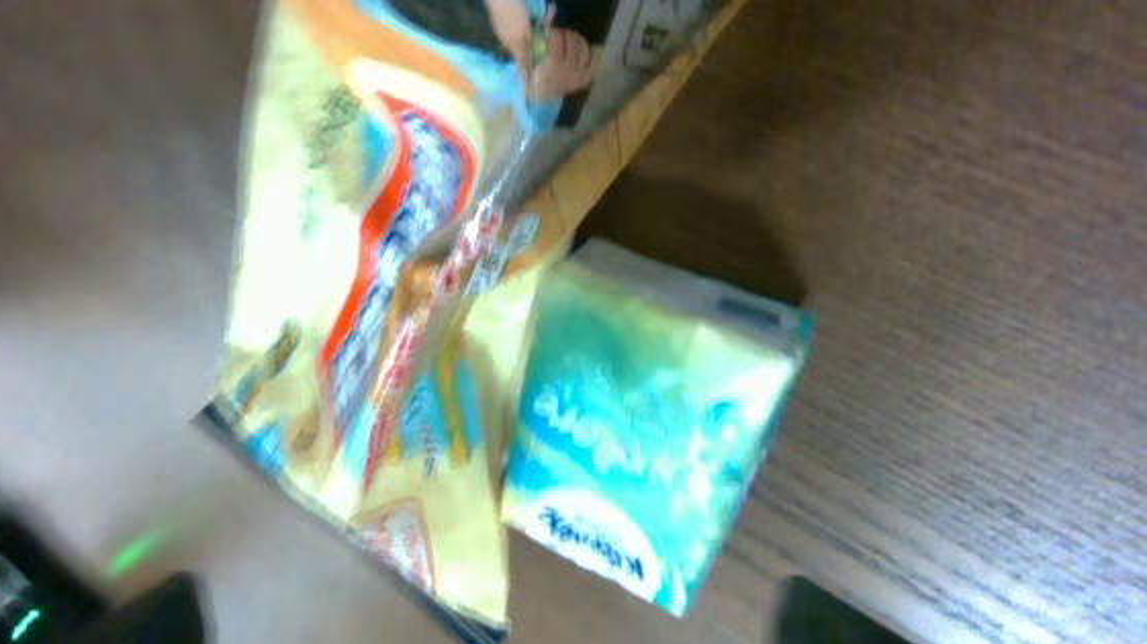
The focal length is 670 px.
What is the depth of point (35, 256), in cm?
30.2
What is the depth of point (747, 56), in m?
0.128
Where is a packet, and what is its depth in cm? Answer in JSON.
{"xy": [667, 354], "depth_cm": 13.0}
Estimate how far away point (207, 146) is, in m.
0.217
